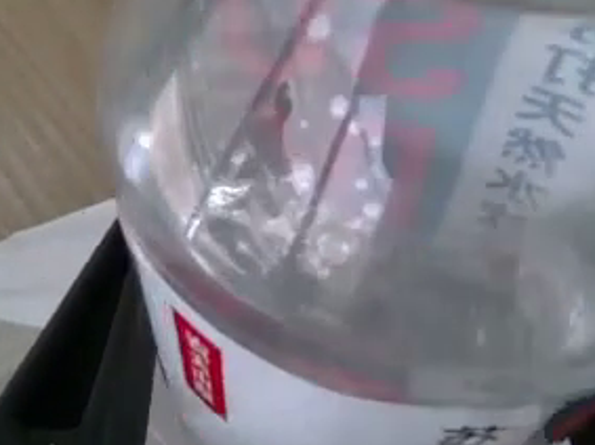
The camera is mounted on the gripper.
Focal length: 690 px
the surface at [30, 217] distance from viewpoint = 0.20m
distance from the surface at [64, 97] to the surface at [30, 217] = 0.05m
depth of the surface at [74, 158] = 0.21m
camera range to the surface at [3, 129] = 0.22m
